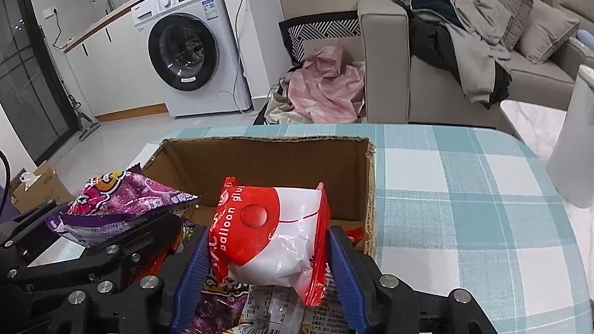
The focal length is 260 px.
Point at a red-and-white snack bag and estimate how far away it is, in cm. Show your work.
Location: (267, 233)
Endpoints: (265, 285), (272, 187)
Apparent span = √((272 − 265)² + (285 − 187)²) = 98 px
Real span ≈ 4.3 cm
Distance = focal length × real span / apparent span = 260 × 4.3 / 98 = 11.4 cm
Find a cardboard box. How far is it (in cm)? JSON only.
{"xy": [194, 166], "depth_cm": 25.5}
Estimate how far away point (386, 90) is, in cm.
100.3
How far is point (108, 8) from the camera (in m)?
1.927
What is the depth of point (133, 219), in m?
0.126
